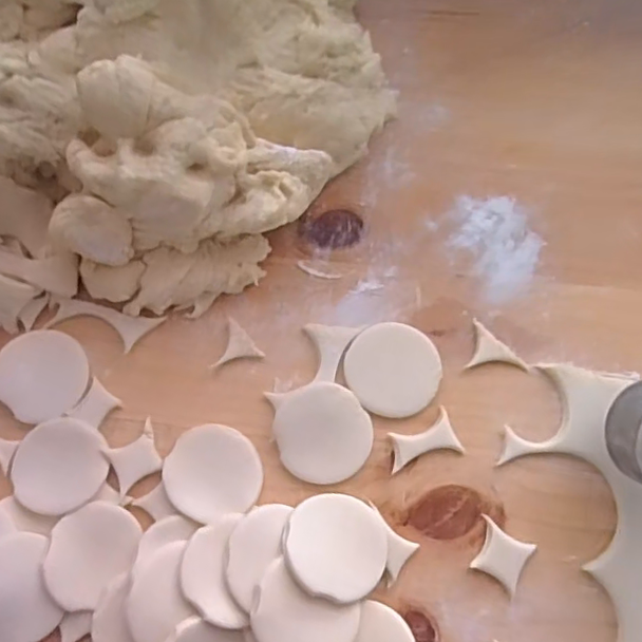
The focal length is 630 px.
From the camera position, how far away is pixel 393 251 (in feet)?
1.683

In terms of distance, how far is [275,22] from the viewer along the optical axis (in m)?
0.478

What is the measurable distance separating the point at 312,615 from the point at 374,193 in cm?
32.3

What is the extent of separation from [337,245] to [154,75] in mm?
188

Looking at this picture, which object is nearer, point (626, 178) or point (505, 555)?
point (505, 555)

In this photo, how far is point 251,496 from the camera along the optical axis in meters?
0.443

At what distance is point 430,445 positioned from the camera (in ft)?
1.529

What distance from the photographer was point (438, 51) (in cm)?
56.7

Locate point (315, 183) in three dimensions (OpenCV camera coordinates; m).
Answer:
(-0.005, -0.102, 0.465)

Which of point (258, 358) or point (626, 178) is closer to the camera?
point (258, 358)

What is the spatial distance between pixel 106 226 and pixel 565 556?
15.51 inches

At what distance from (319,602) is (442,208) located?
0.315 meters

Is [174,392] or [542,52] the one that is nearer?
[174,392]

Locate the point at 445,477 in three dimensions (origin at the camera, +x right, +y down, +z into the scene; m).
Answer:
(0.089, 0.114, 0.464)

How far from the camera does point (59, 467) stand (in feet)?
1.455

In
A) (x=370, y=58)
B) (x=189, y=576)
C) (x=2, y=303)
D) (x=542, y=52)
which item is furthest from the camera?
(x=542, y=52)

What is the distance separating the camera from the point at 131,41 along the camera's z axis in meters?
0.439

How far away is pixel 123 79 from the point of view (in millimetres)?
405

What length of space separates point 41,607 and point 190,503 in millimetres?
119

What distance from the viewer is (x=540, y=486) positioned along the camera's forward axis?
0.465 metres

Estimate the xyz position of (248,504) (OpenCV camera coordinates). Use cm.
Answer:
(-5.2, 12.9, 44.0)

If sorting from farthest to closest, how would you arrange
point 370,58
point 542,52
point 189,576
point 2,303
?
point 542,52 > point 370,58 > point 2,303 > point 189,576

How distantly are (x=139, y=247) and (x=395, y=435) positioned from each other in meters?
0.233
